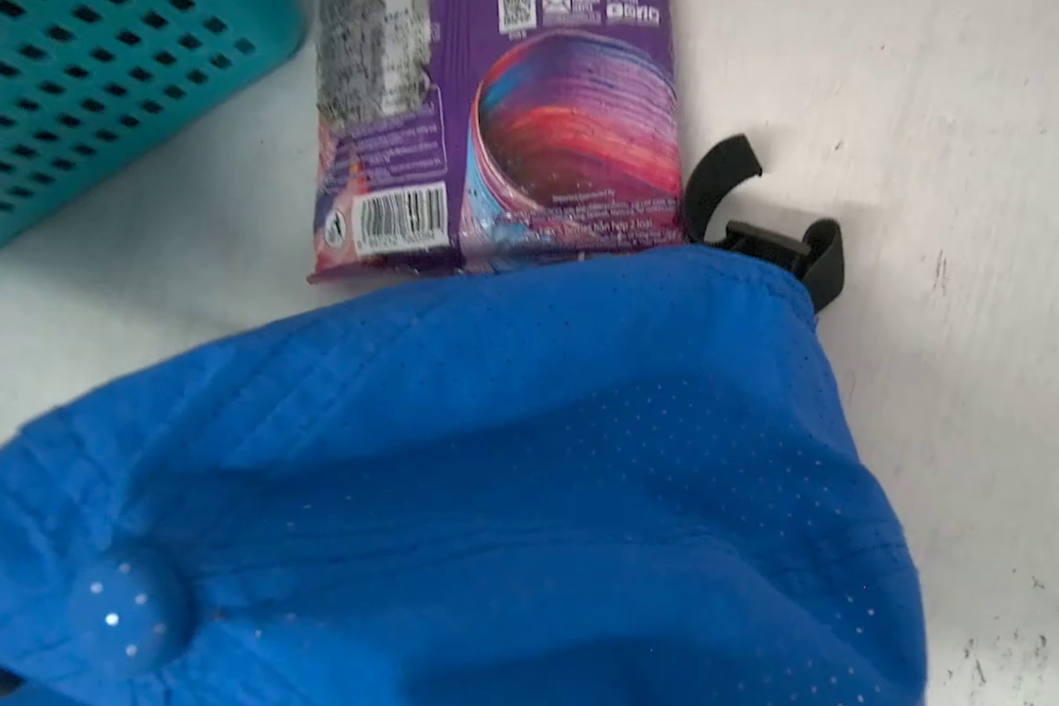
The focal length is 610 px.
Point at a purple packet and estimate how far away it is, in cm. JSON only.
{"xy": [495, 39], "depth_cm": 19.2}
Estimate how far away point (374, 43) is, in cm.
20.3
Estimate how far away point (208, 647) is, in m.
0.089
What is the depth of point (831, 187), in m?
0.194
